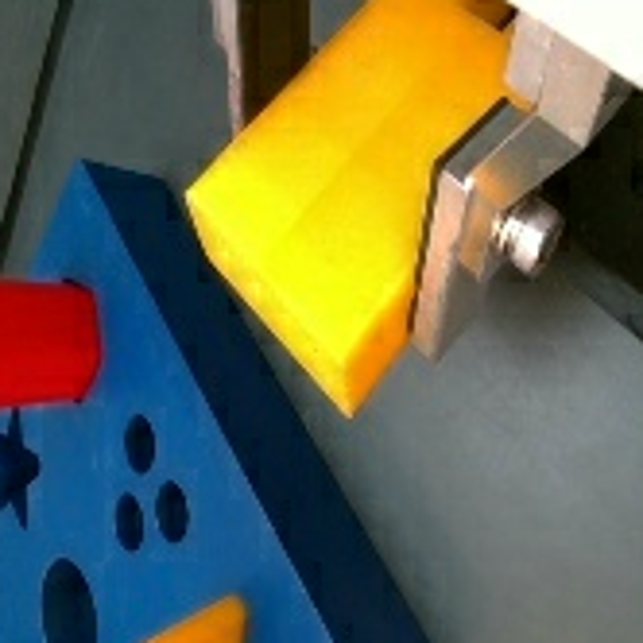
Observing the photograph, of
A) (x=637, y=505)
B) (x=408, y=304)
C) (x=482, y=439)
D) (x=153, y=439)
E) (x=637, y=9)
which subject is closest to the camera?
(x=637, y=9)

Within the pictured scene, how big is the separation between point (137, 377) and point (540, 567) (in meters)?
0.17

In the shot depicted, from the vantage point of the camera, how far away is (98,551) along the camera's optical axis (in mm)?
263

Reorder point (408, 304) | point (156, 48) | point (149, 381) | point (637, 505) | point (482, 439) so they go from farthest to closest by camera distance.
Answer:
point (156, 48) → point (149, 381) → point (482, 439) → point (637, 505) → point (408, 304)

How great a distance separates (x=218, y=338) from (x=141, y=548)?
7.3 cm

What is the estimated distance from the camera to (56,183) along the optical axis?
1.179 feet

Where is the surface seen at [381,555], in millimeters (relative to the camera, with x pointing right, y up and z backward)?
(24, -72, -245)

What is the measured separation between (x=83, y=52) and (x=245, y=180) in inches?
9.76

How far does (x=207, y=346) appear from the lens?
9.85 inches

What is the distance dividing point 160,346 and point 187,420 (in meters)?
0.03

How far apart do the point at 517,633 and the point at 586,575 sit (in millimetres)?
30

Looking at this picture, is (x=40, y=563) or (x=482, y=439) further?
(x=40, y=563)

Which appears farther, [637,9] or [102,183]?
[102,183]

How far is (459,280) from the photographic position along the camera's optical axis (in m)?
0.12

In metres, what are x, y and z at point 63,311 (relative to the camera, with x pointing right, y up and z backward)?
(-0.107, 0.003, -0.250)

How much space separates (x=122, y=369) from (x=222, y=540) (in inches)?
2.85

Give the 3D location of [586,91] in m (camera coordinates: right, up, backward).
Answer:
(0.043, 0.028, -0.100)

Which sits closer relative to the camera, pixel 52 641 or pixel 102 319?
pixel 102 319

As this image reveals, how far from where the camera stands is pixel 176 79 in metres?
0.31

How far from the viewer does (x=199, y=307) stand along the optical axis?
264 millimetres

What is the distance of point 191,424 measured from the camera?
0.764ft

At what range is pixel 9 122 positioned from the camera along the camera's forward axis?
35.9 cm

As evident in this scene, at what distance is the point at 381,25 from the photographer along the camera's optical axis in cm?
16.8
